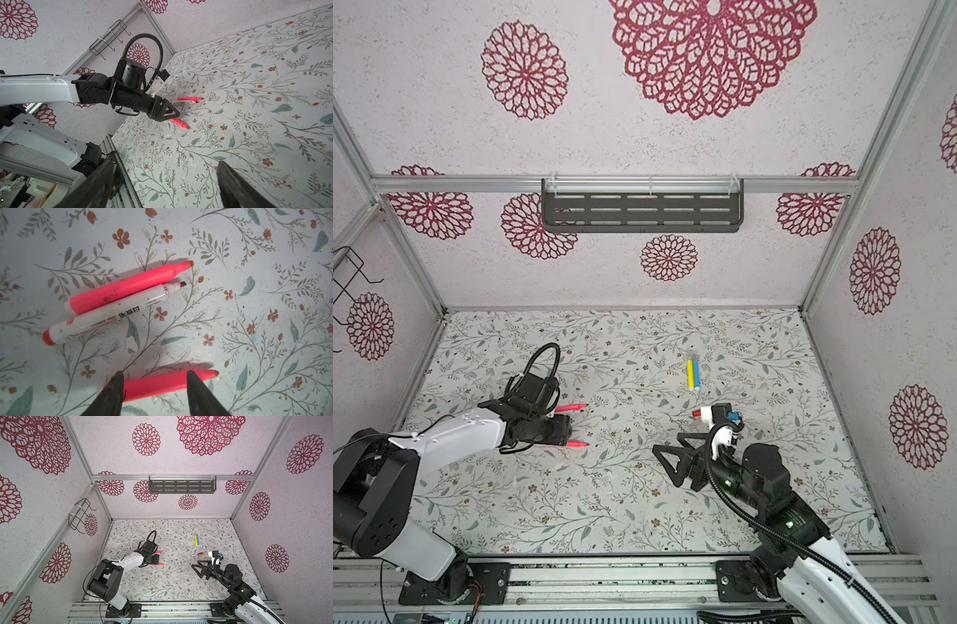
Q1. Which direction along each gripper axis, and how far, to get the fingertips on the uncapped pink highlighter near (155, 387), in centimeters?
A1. left: 0.1, then down: 2.2, then forward: 0.7

